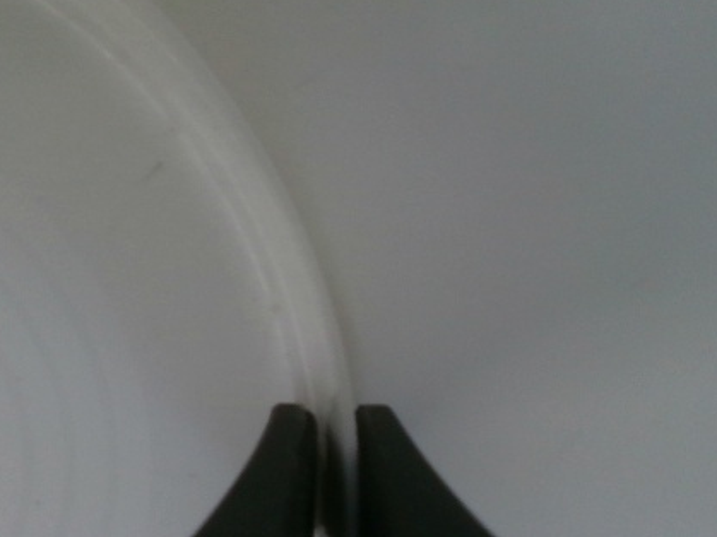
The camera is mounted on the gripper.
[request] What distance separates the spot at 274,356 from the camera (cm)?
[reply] 13.7 cm
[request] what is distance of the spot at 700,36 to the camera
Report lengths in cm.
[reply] 13.1 cm
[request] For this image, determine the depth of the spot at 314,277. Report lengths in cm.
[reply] 13.8 cm
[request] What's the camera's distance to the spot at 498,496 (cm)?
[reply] 14.8 cm
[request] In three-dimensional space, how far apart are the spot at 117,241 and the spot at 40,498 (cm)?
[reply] 5.2 cm
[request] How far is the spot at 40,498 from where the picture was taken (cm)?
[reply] 14.1 cm
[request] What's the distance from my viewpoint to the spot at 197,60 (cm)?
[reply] 13.1 cm
